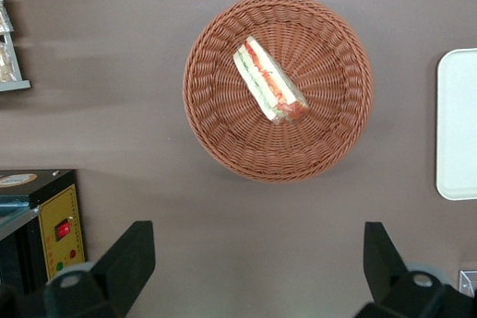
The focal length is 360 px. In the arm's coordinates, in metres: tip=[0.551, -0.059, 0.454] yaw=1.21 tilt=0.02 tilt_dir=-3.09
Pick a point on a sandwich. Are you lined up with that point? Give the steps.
Sandwich: pixel (271, 82)
Spot straight below the gripper: (280, 116)
Error right in the image ≈ -0.013 m
Error up in the image ≈ 0.045 m
Image right, in the arm's axes = (cos(yaw), sin(yaw)) = (cos(1.21), sin(1.21)) = (0.353, 0.936)
Image up, in the arm's axes = (-sin(yaw), cos(yaw)) = (-0.936, 0.353)
Move = error right × image right + error up × image up = -0.013 × (0.353, 0.936) + 0.045 × (-0.936, 0.353) = (-0.047, 0.004) m
Target = tip + move = (0.551, -0.059) + (-0.047, 0.004) = (0.504, -0.055) m
Distance to move = √((-0.047)² + 0.004²) = 0.047 m
Lined up (within 0.02 m)? 0.047 ≥ 0.02, so no
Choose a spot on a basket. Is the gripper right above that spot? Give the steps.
Basket: pixel (211, 129)
Spot straight below the gripper: (280, 116)
Error right in the image ≈ -0.115 m
Error up in the image ≈ -0.035 m
Image right, in the arm's axes = (cos(yaw), sin(yaw)) = (cos(1.21), sin(1.21)) = (0.353, 0.936)
Image up, in the arm's axes = (-sin(yaw), cos(yaw)) = (-0.936, 0.353)
Move = error right × image right + error up × image up = -0.115 × (0.353, 0.936) + (-0.035) × (-0.936, 0.353) = (-0.008, -0.120) m
Target = tip + move = (0.551, -0.059) + (-0.008, -0.120) = (0.543, -0.179) m
Distance to move = √((-0.008)² + (-0.120)²) = 0.120 m
Lined up (within 0.02 m)? 0.120 ≥ 0.02, so no
